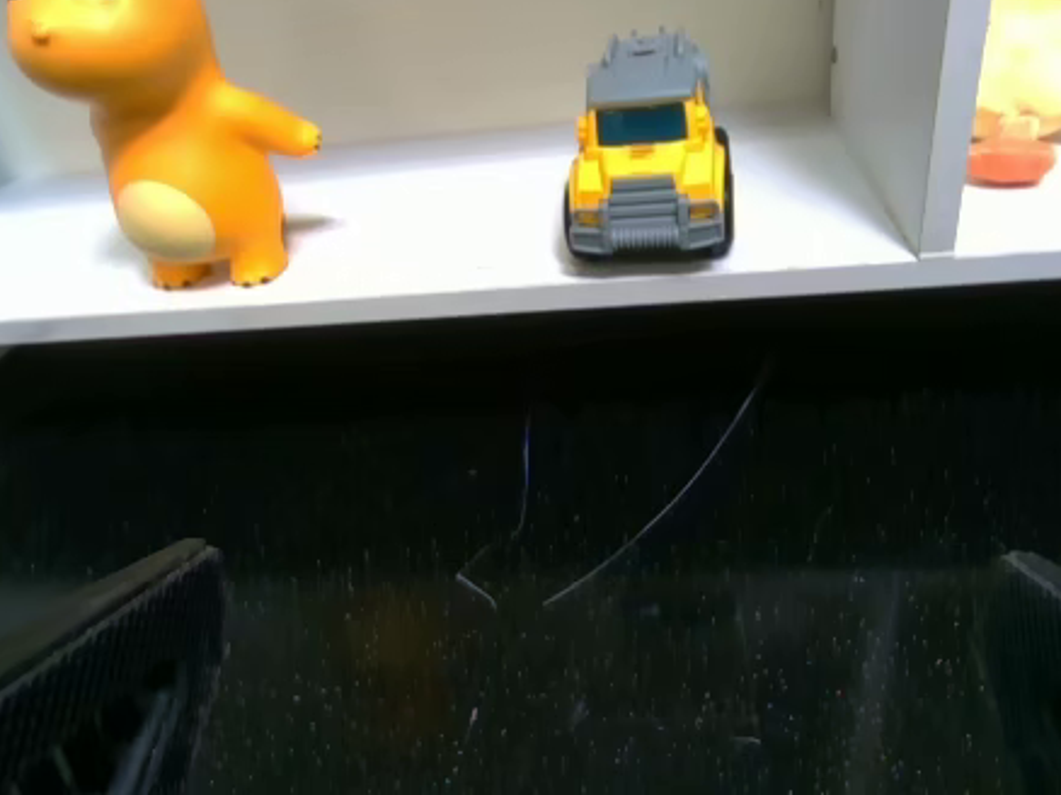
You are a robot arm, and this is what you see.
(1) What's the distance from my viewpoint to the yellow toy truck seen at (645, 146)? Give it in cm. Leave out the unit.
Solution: 28.5
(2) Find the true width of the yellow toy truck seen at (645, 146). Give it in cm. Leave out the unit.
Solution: 5.4
